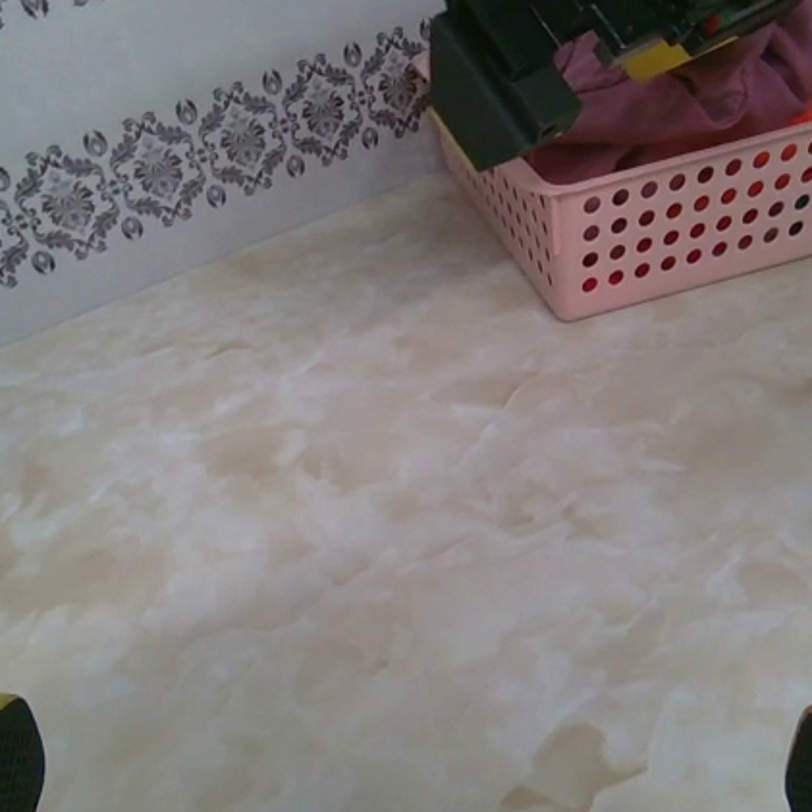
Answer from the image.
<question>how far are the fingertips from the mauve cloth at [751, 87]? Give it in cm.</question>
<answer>~37.5 centimeters</answer>
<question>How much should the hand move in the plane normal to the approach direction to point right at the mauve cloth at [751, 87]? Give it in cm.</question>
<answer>right: 16.1 centimeters; up: 7.5 centimeters</answer>
